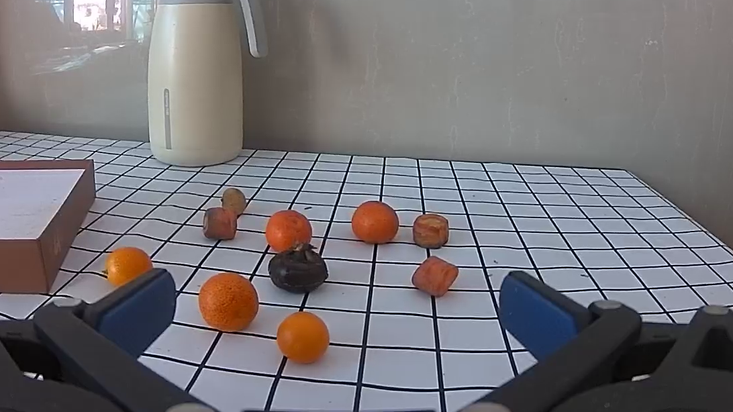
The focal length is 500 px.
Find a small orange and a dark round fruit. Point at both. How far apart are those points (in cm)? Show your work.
Small orange: pixel (301, 334), depth ≈ 28.9 cm
Dark round fruit: pixel (297, 270), depth ≈ 37.2 cm
Offset in the image plane ≈ 2.3 cm
Depth offset = 37.2 - 28.9 = 8.3 cm
Total distance = √(offset in the image plane² + depth offset²) = √(2.3² + 8.3²) = 8.6 cm
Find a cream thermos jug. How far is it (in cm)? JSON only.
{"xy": [192, 74], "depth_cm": 63.6}
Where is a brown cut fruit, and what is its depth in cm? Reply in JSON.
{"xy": [431, 228], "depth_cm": 45.7}
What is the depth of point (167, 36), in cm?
63.1
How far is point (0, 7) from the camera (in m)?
0.80
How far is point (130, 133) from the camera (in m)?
0.82
